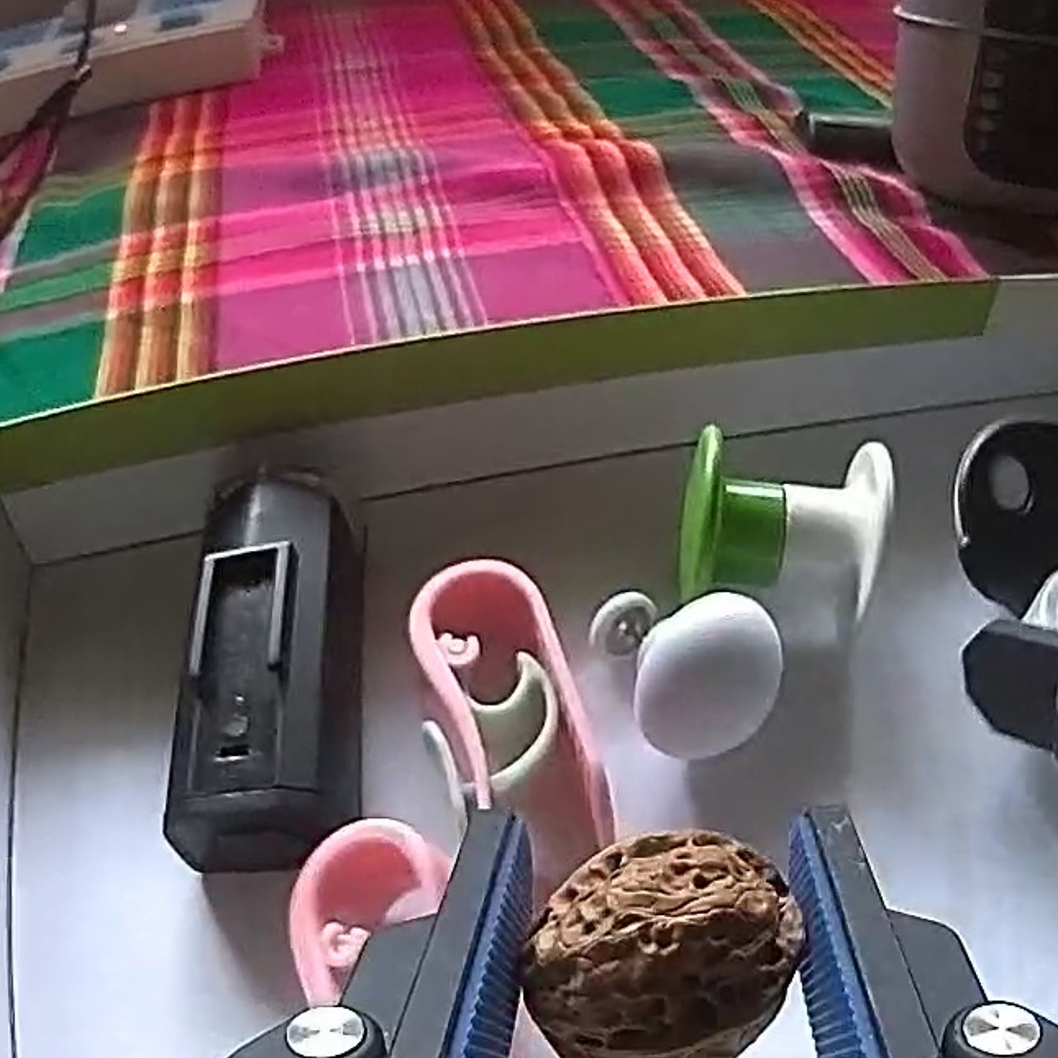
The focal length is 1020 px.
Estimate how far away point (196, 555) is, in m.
0.174
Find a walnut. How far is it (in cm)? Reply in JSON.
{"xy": [661, 957], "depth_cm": 9.7}
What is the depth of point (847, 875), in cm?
10.3
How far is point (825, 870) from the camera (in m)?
0.105
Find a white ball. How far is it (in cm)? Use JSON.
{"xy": [707, 660], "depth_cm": 14.3}
